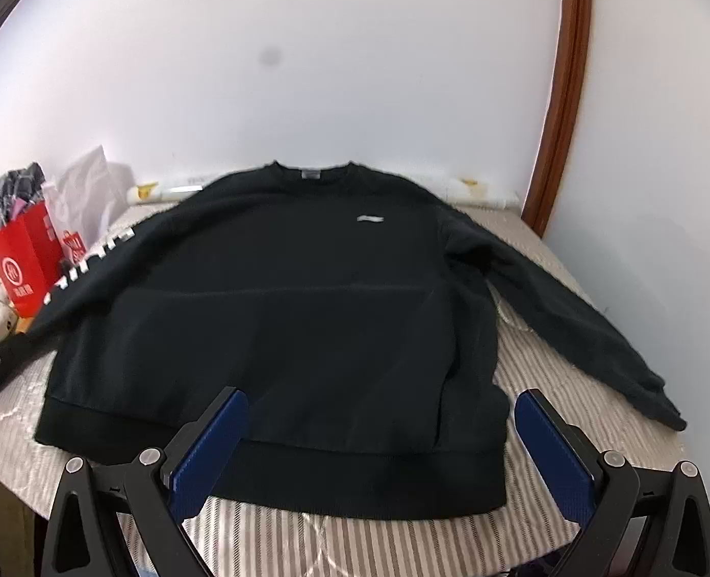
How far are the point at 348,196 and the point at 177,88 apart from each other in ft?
1.565

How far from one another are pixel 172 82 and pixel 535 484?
896 mm

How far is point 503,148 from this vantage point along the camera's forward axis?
0.618 metres

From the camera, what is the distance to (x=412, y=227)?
51.9 centimetres

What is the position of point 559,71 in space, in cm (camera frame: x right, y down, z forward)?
(44.7, -49.9, 47.7)

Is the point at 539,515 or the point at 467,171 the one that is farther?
the point at 467,171

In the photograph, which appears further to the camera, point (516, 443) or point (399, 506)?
point (516, 443)

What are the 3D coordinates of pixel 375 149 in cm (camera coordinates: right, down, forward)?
(3.9, -29.6, 62.9)

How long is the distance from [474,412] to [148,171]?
0.820 m

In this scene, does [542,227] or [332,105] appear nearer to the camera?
[332,105]

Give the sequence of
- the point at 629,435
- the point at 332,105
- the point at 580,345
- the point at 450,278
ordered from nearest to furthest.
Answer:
the point at 629,435
the point at 580,345
the point at 450,278
the point at 332,105

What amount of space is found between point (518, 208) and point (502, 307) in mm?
425

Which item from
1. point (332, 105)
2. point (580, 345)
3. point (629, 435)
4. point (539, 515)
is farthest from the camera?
point (332, 105)

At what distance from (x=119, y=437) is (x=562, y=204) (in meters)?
0.861

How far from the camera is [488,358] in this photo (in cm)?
26.8

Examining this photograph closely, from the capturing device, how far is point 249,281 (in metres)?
0.392

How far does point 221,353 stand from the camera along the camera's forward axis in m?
0.282

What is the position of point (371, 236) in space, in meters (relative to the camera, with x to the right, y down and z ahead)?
(0.025, -0.080, 0.492)

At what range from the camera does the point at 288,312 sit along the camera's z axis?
1.057ft

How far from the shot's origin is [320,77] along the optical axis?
539 mm

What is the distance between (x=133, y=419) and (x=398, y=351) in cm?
26.5

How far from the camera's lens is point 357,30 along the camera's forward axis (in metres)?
0.480

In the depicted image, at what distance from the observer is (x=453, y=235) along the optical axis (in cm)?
40.0
